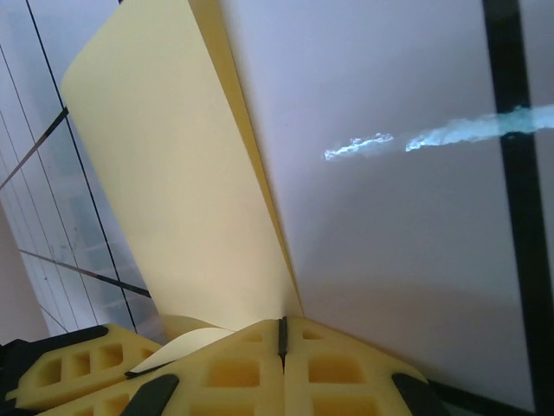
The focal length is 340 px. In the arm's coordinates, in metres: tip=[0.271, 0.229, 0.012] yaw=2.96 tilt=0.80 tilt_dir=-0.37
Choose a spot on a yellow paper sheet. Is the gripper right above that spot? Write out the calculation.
Yellow paper sheet: at (143, 94)
Going straight down, the gripper lands at: (290, 333)
Offset right in the image ≈ -0.053 m
Offset up in the image ≈ 0.063 m
Image right, in the arm's axes = (cos(yaw), sin(yaw)) = (cos(2.96), sin(2.96)) = (-0.984, 0.181)
Image up, in the arm's axes = (-sin(yaw), cos(yaw)) = (-0.181, -0.984)
Move = offset right * image right + offset up * image up = -0.053 * (-0.984, 0.181) + 0.063 * (-0.181, -0.984) = (0.041, -0.072) m
Target = tip + move = (0.271, 0.229) + (0.041, -0.072) = (0.312, 0.157) m
Distance to move = sqrt(0.041^2 + (-0.072)^2) = 0.083 m
Lined up (within 0.02 m)? 0.083 >= 0.02, so no
